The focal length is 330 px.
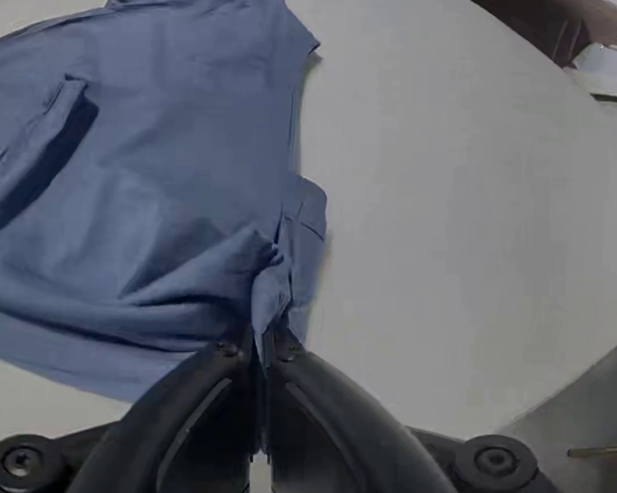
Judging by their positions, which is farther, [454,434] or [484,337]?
[484,337]

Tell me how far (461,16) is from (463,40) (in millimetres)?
104

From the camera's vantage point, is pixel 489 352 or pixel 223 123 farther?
pixel 223 123

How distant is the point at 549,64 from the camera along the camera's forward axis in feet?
1.03

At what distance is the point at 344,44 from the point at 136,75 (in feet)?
0.62

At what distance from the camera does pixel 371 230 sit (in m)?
0.17

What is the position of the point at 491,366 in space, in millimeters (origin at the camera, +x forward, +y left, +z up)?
(139, -87, -60)

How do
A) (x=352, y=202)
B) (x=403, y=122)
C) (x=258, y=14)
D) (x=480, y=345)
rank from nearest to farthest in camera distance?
1. (x=480, y=345)
2. (x=352, y=202)
3. (x=403, y=122)
4. (x=258, y=14)

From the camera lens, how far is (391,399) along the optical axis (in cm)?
13.4

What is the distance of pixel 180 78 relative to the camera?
0.21m

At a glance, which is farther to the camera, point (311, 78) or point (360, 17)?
point (360, 17)

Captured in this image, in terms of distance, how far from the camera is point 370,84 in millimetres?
232

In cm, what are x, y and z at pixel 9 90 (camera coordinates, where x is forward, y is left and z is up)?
(20.1, 28.7, 13.7)

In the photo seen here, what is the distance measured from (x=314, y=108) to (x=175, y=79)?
10.6 cm

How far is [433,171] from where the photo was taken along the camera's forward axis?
0.19 m

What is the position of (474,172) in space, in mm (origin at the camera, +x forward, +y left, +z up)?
(195, -109, 43)

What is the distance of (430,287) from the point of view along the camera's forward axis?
0.16 m

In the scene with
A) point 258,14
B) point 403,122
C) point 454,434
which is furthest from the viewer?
point 258,14

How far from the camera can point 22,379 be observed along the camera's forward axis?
0.364 ft

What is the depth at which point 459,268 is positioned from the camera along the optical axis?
0.536ft

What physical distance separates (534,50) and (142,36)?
19.38 inches

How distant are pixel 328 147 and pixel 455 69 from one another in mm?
178

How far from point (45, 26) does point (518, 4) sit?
164.4cm
